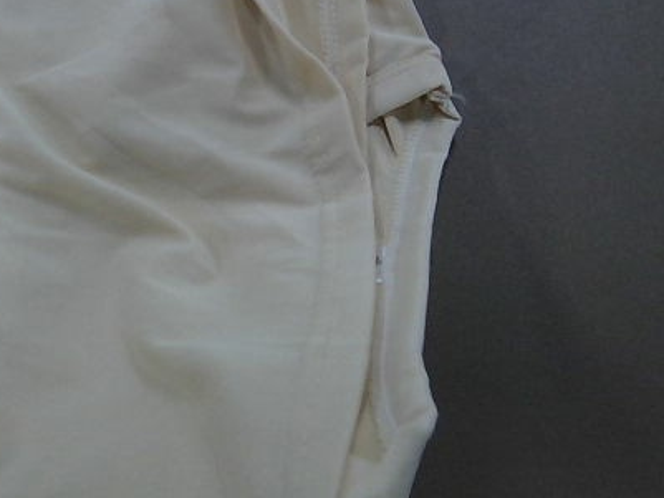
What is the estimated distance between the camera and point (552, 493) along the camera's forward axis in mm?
277

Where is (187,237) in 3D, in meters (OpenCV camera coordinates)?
(-0.055, -0.004, 0.289)

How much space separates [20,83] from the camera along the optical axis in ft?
1.022

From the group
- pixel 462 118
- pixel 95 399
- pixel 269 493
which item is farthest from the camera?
pixel 462 118

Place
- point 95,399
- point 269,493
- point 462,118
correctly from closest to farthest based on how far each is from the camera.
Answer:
point 269,493 < point 95,399 < point 462,118

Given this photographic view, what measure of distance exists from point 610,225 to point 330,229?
10.2 centimetres

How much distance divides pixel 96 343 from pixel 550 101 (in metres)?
0.195

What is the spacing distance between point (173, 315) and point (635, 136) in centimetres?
18.4

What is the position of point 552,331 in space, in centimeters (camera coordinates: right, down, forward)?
(7.9, 2.9, 28.6)

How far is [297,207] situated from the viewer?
11.47 inches

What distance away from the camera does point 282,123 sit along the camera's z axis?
0.973 feet

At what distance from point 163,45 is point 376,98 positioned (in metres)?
0.089

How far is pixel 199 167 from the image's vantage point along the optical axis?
11.54 inches

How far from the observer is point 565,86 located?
300 mm

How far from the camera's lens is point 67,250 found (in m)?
0.291

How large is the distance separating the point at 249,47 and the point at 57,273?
117 mm

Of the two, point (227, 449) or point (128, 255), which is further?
point (128, 255)

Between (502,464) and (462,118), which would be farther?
(462,118)

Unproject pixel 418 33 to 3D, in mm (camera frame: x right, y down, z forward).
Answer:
(34, -85, 300)

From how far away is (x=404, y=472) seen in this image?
24.0 centimetres

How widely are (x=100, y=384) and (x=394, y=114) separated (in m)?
0.150

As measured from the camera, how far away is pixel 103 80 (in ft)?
0.977

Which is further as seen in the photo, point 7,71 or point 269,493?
point 7,71
